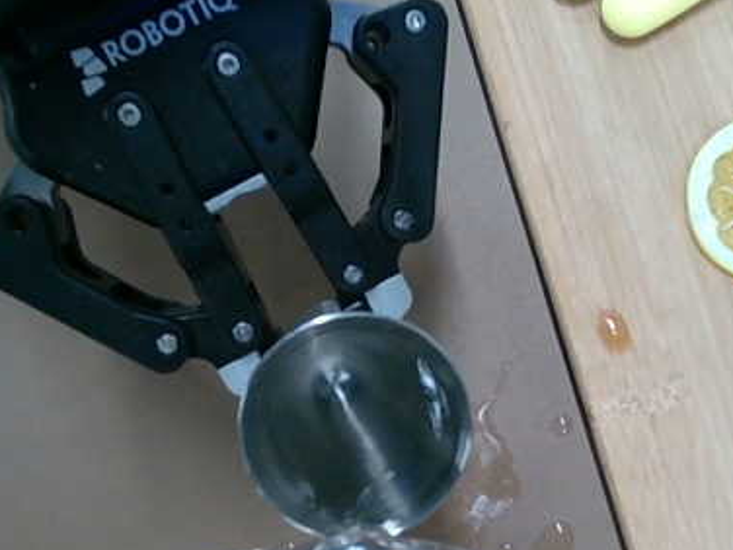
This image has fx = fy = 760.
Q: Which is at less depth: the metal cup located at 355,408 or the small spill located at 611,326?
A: The metal cup
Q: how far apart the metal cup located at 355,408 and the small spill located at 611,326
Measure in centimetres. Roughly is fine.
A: 14 cm
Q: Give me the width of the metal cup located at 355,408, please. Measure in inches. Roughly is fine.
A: 2 in
